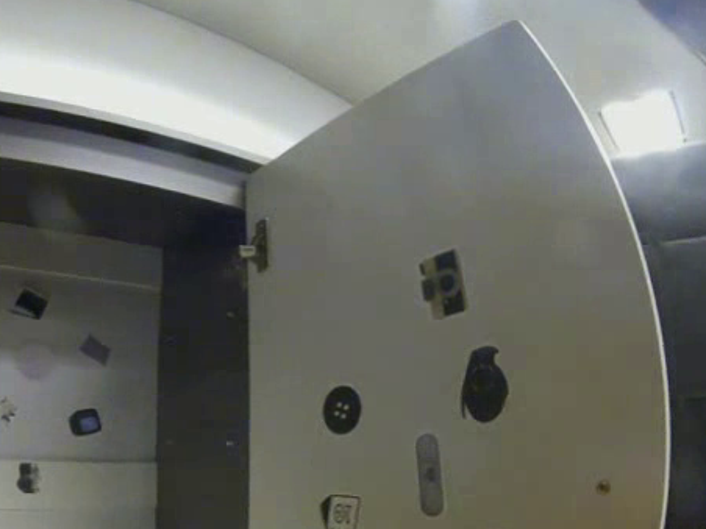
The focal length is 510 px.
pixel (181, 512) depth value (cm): 53
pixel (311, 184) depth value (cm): 48
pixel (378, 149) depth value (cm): 42
